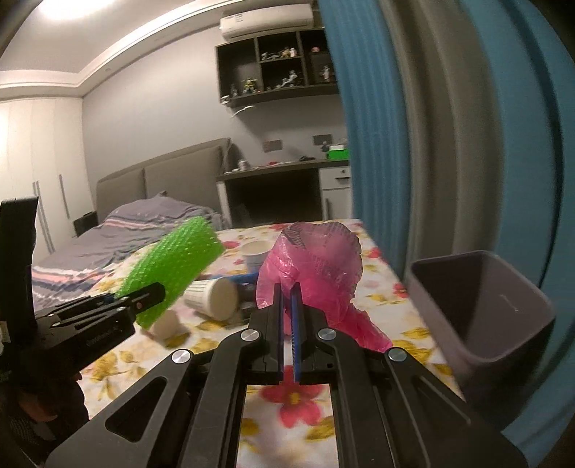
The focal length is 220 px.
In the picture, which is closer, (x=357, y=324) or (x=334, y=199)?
(x=357, y=324)

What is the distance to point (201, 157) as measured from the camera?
1.801m

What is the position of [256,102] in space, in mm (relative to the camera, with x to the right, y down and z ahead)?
(-275, -1185, 1776)

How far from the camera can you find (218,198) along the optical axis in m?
1.793

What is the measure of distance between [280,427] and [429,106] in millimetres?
642

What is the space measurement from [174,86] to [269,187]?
1.555 meters

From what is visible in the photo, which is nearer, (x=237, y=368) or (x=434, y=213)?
(x=237, y=368)

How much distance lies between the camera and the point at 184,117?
187.1cm

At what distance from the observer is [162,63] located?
65.07 inches

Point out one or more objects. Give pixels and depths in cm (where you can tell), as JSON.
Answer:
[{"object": "desk", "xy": [281, 173]}, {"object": "upright white cup", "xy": [256, 254], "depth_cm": 39.0}, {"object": "crumpled pink plastic bag", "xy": [313, 264], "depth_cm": 13.9}, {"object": "bed", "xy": [134, 223], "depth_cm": 156.6}, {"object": "grey bin", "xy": [479, 307]}]

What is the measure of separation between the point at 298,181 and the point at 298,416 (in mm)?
1608

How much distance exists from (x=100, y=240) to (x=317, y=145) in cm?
212.1

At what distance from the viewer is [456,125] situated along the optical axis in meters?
0.330

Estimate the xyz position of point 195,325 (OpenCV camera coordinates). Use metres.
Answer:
(-0.152, 0.151, 0.328)

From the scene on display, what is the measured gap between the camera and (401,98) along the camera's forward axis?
0.490 metres

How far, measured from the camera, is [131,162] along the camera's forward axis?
2030 mm

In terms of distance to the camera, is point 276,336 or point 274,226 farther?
point 274,226

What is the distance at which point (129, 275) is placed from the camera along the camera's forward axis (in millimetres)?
166
